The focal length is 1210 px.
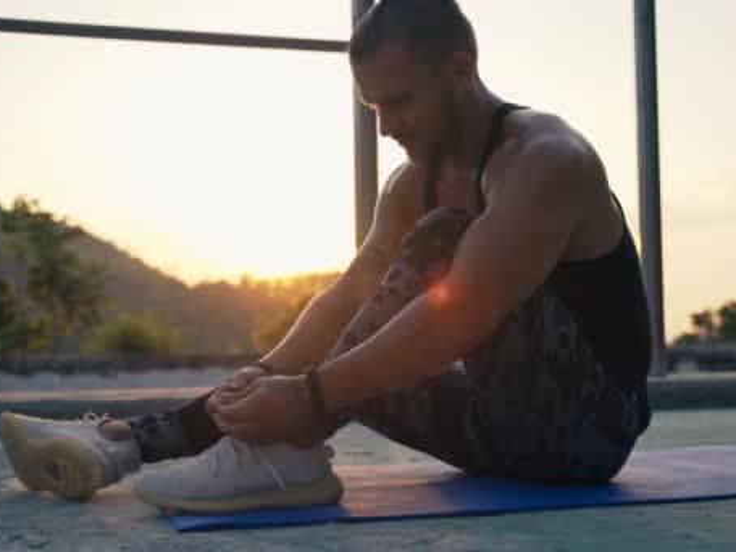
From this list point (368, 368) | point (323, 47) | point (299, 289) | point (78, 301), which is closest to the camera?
point (368, 368)

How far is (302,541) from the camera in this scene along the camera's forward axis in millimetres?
1502

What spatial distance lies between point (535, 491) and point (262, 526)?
0.48 metres

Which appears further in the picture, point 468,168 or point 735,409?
point 735,409

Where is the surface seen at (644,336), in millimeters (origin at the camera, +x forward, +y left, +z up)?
(1851, -423, -93)

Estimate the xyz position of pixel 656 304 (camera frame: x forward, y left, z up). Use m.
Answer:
(4.08, -0.97, -0.10)

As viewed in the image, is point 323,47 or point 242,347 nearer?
point 323,47

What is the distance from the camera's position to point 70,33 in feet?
11.6

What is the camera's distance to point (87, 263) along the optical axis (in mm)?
43960

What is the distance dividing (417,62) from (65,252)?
4356 cm

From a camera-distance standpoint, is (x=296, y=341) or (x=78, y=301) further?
(x=78, y=301)

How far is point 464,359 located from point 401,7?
53 centimetres

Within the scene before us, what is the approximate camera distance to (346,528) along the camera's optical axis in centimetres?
161

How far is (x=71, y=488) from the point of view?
1.84 metres

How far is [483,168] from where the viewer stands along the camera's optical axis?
1782 millimetres

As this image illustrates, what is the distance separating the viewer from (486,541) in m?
1.47

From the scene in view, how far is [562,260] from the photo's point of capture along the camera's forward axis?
1.77 meters

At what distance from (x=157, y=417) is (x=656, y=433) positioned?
1767 millimetres

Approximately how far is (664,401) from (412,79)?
2784 millimetres

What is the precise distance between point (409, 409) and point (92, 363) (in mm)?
17887

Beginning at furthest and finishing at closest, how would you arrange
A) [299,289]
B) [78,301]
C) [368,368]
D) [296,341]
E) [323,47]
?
1. [299,289]
2. [78,301]
3. [323,47]
4. [296,341]
5. [368,368]

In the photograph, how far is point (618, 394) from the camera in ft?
5.96

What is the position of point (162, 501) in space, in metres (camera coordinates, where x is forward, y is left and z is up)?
(1.72, 0.29, -0.32)
